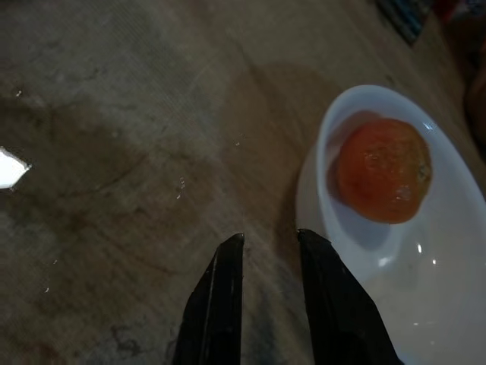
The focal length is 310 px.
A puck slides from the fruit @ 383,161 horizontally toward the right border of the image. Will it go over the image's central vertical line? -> no
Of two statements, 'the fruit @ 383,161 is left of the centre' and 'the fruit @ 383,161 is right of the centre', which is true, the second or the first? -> the second
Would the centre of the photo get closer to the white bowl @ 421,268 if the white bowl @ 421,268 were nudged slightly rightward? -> no
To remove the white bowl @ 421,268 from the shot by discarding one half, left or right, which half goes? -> right
